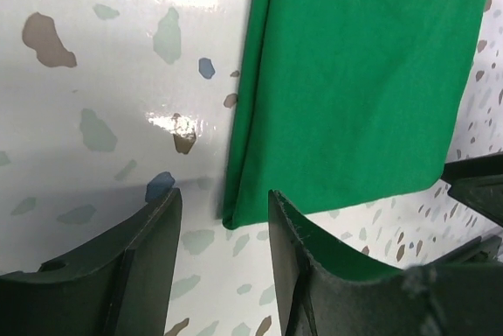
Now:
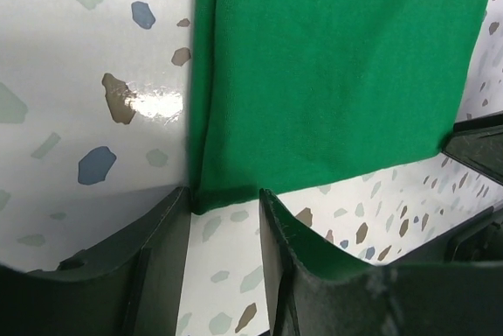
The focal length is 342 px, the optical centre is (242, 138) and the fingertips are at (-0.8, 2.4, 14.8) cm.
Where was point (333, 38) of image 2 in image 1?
[347, 86]
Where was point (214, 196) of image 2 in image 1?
[247, 214]
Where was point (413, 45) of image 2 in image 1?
[411, 93]
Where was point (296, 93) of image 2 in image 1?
[317, 131]
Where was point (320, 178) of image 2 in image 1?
[331, 204]
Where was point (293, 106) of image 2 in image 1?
[314, 142]
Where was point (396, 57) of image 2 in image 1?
[398, 102]
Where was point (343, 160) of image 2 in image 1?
[351, 189]
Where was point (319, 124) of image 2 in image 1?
[333, 157]
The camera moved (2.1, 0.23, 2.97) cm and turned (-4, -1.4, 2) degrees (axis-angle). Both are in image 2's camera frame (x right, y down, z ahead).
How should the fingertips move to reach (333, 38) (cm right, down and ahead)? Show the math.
Same point in image 1: (347, 86)
Lens distortion: small
With the camera's turn undone = (347, 86) rotated by (4, 1.4, -2) degrees = (355, 57)
Disparity in x = 355 − 333 = 22 px
Pixels from centre = 355 − 242 = 113 px
Depth = (focal length × move right − pixels from centre × move ahead) ÷ disparity = (342 × 2.1 − 113 × 2.97) ÷ 22 = (718.2 − 335.61) ÷ 22 = 382.59 ÷ 22 = 17.4 cm
Right of the camera = (x − centre x) × depth ÷ focal length = (333 − 242) × 17.4 ÷ 342 = 4.6 cm
Down from the camera = (y − centre y) × depth ÷ focal length = (38 − 138) × 17.4 ÷ 342 = -5.1 cm
Offset = (right, down, depth) − fingertips = (4.6, -5.1, 17.4) − (-0.8, 2.4, 14.8) = (5.4, -7.5, 2.6) cm
Between the fingers? no
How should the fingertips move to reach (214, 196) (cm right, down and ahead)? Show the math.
Same point in image 1: (247, 214)
Lens distortion: small
With the camera's turn undone = (247, 214) rotated by (4, 1.4, -2) degrees = (257, 189)
Disparity in x = 257 − 214 = 43 px
Pixels from centre = 257 − 242 = 15 px
Depth = (focal length × move right − pixels from centre × move ahead) ÷ disparity = (342 × 2.1 − 15 × 2.97) ÷ 43 = (718.2 − 44.55) ÷ 43 = 673.65 ÷ 43 = 15.7 cm
Right of the camera = (x − centre x) × depth ÷ focal length = (214 − 242) × 15.7 ÷ 342 = -1.3 cm
Down from the camera = (y − centre y) × depth ÷ focal length = (196 − 138) × 15.7 ÷ 342 = 2.7 cm
Offset = (right, down, depth) − fingertips = (-1.3, 2.7, 15.7) − (-0.8, 2.4, 14.8) = (-0.5, 0.3, 0.9) cm
Between the fingers? yes
